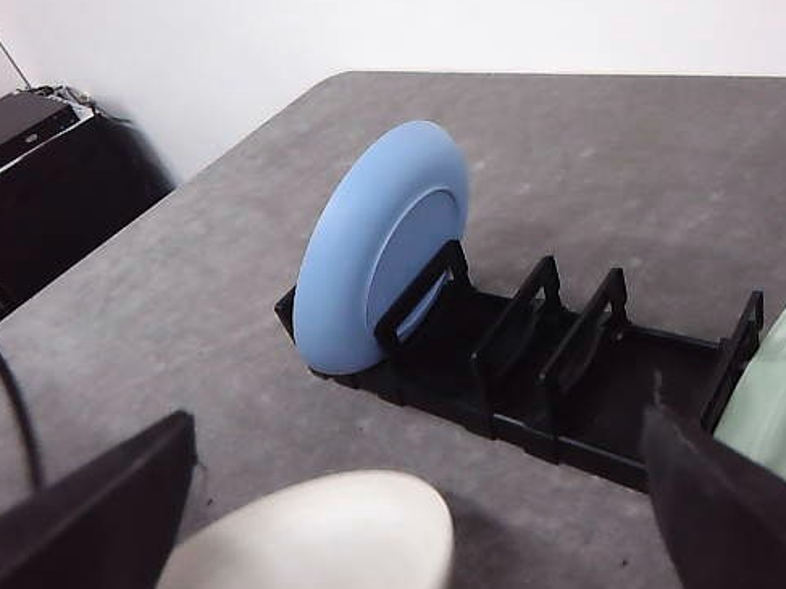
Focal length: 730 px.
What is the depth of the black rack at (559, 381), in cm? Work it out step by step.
True size ~ 22.6 cm
Opposite edges: (403, 295), (728, 400)
Size in pixels = sqrt((728 - 403)**2 + (400 - 295)**2) = 342 px
Distance = focal length * true size / size in pixels = 730 * 22.6 / 342 = 48.2 cm
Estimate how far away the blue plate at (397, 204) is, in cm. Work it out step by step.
True size ~ 18.3 cm
Opposite edges: (303, 358), (448, 136)
Size in pixels = sqrt((448 - 303)**2 + (358 - 136)**2) = 265 px
Distance = focal length * true size / size in pixels = 730 * 18.3 / 265 = 50.4 cm
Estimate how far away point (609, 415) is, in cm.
47.4
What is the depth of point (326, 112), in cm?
104.1
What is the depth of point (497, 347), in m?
0.48
